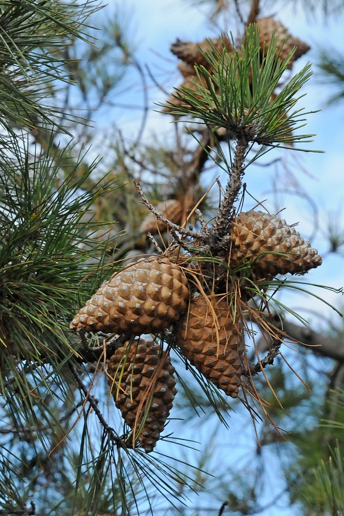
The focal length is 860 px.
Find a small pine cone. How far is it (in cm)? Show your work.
Position in the image: (136, 300)
Edge pixels: (70, 326), (186, 279)
Size in pixels = √((186 - 70)² + (326 - 279)²) = 125 px
Real size ≈ 9.9 cm
Depth = focal length × real size / size in pixels = 860 × 9.9 / 125 = 68.1 cm
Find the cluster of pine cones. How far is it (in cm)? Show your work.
Position in the image: (186, 319)
Edge pixels: (112, 389), (285, 222)
Size in pixels = √((285 - 112)² + (389 - 222)²) = 240 px
Real size ≈ 19.7 cm
Depth = focal length × real size / size in pixels = 860 × 19.7 / 240 = 70.6 cm
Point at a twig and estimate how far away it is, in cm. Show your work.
Position in the image: (231, 191)
Edge pixels: (217, 238), (245, 140)
Size in pixels = √((245 - 217)² + (238 - 140)²) = 102 px
Real size ≈ 8.2 cm
Depth = focal length × real size / size in pixels = 860 × 8.2 / 102 = 69.1 cm
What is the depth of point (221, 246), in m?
0.710
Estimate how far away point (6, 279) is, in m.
0.809
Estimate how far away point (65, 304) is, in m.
0.847
